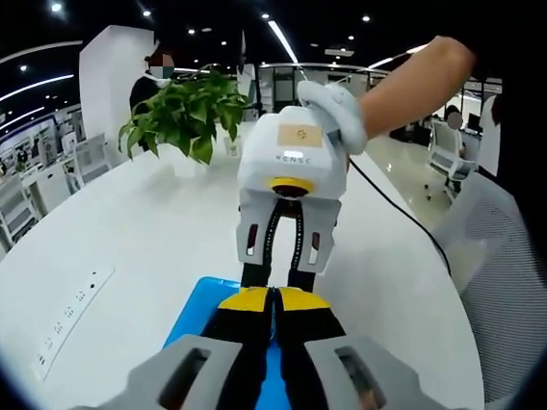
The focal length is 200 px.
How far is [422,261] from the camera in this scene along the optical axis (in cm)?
26.9

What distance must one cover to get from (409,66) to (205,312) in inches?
14.92

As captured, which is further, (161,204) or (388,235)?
(161,204)

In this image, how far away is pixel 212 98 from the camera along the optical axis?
47.9cm

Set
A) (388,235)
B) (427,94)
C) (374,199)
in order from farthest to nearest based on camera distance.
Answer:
(374,199) → (388,235) → (427,94)

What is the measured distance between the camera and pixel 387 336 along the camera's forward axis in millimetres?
177

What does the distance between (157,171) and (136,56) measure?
10.568 feet

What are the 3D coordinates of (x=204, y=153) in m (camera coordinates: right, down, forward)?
(-0.185, -0.137, 0.512)

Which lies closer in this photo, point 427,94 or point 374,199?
point 427,94

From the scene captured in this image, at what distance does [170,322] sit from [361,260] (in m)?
0.292

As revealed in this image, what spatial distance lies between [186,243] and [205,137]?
0.981ft

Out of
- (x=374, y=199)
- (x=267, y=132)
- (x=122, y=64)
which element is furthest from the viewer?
(x=122, y=64)

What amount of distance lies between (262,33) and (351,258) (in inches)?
196.67

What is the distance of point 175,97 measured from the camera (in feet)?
1.475

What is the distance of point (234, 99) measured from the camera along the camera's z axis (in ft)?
1.715

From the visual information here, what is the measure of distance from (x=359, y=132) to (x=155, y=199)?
537 mm

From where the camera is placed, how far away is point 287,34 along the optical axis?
3.443 meters

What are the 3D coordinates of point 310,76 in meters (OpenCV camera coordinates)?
(1.118, -3.809, 5.110)

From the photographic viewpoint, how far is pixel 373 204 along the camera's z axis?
43.6cm

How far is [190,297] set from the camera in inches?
7.32

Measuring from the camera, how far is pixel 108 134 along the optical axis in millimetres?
2097

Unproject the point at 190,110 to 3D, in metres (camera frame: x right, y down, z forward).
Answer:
(-0.204, -0.230, 0.429)
